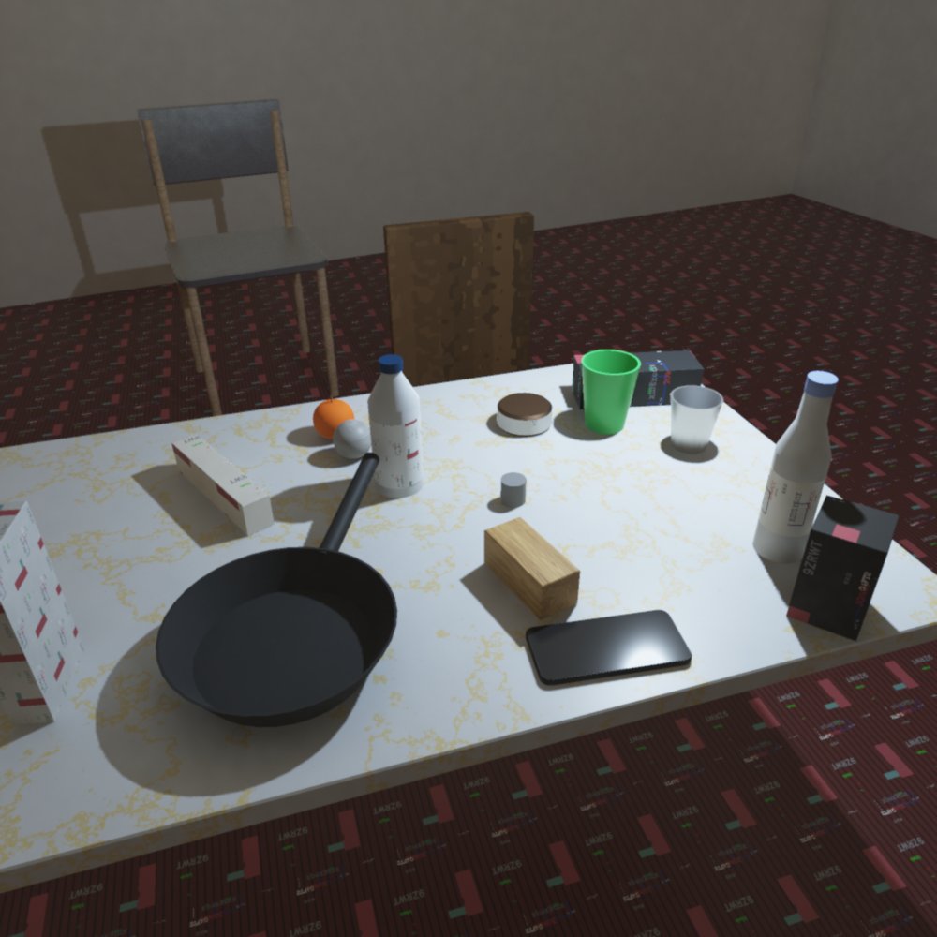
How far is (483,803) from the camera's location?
1.340m

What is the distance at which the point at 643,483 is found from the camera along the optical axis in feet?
3.543

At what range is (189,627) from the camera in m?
0.825

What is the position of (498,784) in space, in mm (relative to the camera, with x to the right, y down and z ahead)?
(52, 553, 1371)

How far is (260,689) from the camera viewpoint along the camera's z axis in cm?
77.6

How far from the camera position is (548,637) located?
0.825 metres

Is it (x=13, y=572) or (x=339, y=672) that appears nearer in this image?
(x=13, y=572)

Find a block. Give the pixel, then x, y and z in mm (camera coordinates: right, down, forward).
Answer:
(531, 568), at (69, 109, 854)

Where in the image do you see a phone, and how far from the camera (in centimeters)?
(606,646), 81.3 centimeters

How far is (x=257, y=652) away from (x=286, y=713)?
0.426 ft

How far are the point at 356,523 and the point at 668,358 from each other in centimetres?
58.8

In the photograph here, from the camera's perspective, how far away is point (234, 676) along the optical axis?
789mm

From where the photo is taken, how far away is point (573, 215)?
419.8 centimetres

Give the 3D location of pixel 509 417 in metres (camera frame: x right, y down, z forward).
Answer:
(0.061, -0.077, 1.175)

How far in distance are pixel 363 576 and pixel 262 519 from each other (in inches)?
7.71

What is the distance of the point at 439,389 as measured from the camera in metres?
1.321

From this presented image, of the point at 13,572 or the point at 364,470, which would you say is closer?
the point at 13,572

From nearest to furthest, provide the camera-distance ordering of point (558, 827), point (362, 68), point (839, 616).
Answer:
point (839, 616)
point (558, 827)
point (362, 68)

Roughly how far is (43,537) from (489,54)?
334.0cm
